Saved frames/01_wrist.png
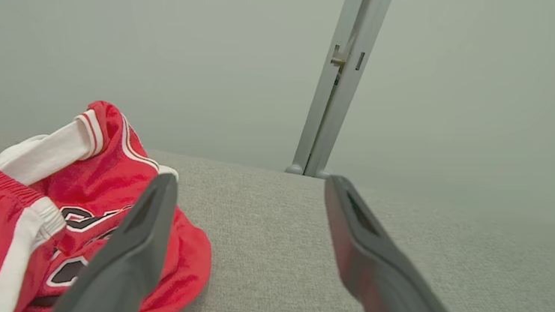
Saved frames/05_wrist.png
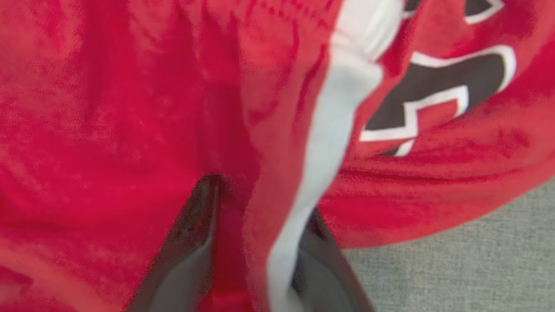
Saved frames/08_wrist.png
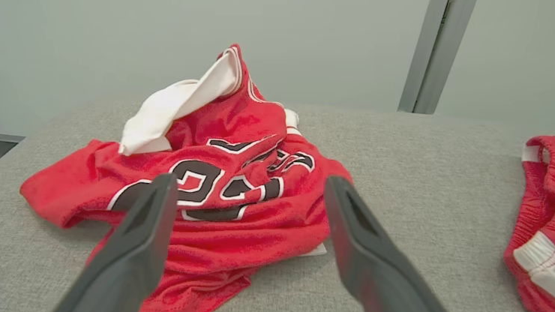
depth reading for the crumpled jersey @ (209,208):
21.7 centimetres
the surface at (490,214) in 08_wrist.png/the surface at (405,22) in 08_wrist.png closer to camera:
The surface at (490,214) in 08_wrist.png
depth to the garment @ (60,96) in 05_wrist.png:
10.2 centimetres
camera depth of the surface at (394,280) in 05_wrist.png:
14.9 centimetres
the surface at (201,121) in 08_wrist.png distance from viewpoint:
30.3 centimetres
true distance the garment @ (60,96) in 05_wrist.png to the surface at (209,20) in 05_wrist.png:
5.3 centimetres
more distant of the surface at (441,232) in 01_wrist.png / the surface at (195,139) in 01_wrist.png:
The surface at (195,139) in 01_wrist.png
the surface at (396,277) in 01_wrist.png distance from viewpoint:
7.6 centimetres
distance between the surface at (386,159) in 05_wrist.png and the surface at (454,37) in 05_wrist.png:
3.9 centimetres
